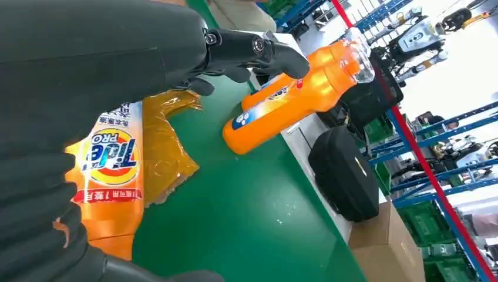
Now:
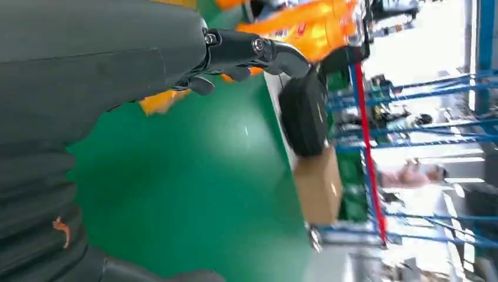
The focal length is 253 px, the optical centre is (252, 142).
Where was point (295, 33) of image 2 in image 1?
[294, 87]
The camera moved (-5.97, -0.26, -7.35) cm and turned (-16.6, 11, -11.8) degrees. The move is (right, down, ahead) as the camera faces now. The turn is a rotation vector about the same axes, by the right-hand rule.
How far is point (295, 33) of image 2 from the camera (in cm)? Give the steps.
In image 1: (294, 87)
Lens distortion: small
With the camera's turn undone = (294, 87) rotated by (16.6, -11, 11.8) degrees = (266, 11)
Parallax in x = 266 - 295 = -29 px
Pixels from centre = 266 - 252 = 14 px
Depth = (focal length × move right - pixels from centre × move ahead) / parallax = (253 × (-5.97) - 14 × (-7.35)) / (-29) = (-1510.41 - (-102.9)) / (-29) = -1407.51 / (-29) = 48.5 cm
